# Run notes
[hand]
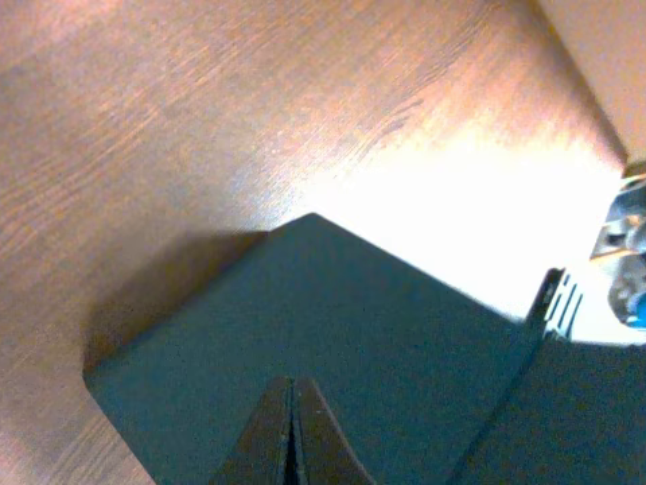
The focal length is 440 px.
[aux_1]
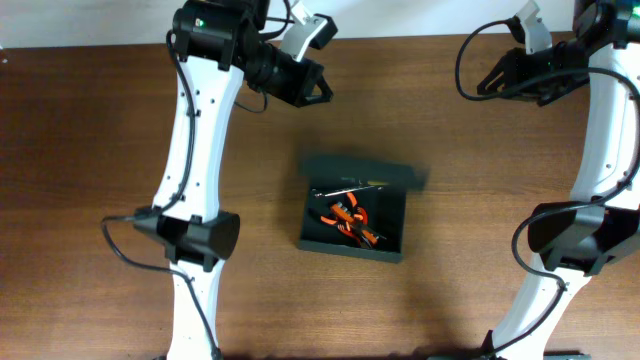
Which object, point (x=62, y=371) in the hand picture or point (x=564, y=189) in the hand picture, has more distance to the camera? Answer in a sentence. The more distant is point (x=564, y=189) in the hand picture.
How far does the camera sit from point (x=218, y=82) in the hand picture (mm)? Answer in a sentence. It's about 410 mm away.
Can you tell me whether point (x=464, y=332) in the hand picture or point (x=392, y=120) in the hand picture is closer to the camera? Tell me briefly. Should be point (x=464, y=332) in the hand picture.
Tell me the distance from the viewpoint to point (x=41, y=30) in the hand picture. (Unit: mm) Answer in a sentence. The depth is 332 mm.
